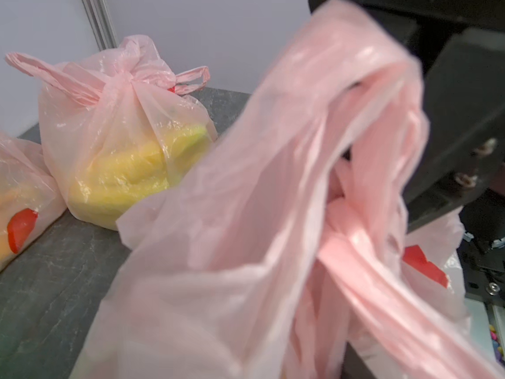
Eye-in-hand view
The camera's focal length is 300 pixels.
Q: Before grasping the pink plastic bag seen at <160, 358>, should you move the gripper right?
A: no
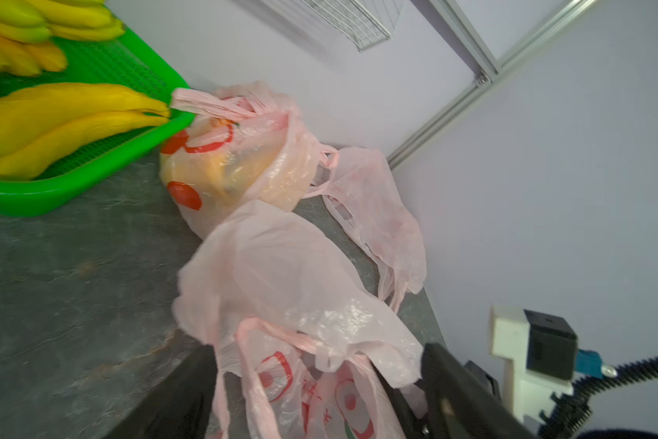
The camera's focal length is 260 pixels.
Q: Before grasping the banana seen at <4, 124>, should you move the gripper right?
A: no
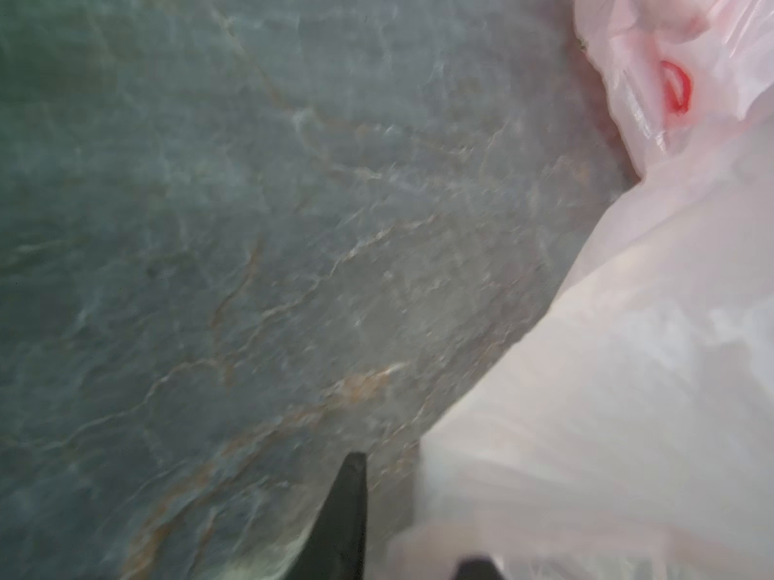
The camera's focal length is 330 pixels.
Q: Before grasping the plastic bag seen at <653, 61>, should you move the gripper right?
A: yes
